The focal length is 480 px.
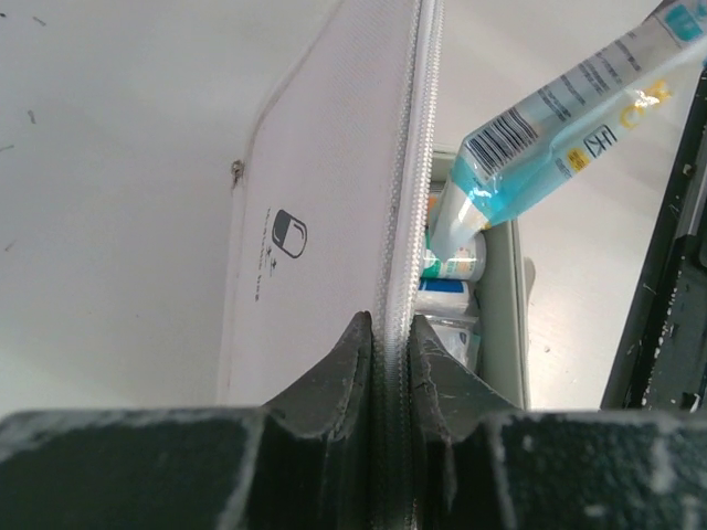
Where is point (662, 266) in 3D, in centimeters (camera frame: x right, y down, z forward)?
(33.9, 0.2, 49.1)

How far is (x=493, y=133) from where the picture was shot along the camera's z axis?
0.187 m

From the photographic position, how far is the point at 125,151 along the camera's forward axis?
440 mm

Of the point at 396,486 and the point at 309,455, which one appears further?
the point at 396,486

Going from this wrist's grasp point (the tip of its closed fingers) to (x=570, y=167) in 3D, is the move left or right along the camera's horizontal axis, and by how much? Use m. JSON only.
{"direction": "right", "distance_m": 0.072}

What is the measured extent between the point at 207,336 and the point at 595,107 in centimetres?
33.5

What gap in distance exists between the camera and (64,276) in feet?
1.333

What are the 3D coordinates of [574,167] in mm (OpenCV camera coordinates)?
(86, -38, 177)

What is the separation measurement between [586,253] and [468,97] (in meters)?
0.206

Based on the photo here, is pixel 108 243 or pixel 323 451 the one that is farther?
pixel 108 243

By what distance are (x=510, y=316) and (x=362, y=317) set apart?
273mm

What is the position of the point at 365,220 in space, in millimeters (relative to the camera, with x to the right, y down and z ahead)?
(4, -15, 156)

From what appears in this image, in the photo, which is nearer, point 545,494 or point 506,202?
point 545,494

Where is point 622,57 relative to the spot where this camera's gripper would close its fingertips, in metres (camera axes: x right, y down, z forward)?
(0.083, -0.092, 0.011)

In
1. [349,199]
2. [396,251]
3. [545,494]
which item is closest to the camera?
[545,494]

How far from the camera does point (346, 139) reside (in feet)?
0.605

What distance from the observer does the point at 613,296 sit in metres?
0.466

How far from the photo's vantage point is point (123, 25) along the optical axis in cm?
47.1

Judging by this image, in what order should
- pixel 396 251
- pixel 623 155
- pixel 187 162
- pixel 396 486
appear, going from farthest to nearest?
pixel 623 155 > pixel 187 162 > pixel 396 251 > pixel 396 486

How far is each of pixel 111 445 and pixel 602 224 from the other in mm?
536

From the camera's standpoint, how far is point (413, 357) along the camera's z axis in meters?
0.106

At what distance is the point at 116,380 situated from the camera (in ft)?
1.271

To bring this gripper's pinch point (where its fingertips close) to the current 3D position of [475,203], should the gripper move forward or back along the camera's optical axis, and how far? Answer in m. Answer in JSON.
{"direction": "forward", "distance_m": 0.040}

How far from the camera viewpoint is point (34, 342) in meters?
0.391

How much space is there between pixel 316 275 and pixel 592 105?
0.121m

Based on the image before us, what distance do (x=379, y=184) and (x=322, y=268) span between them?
0.153ft

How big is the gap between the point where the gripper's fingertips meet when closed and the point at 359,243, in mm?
29
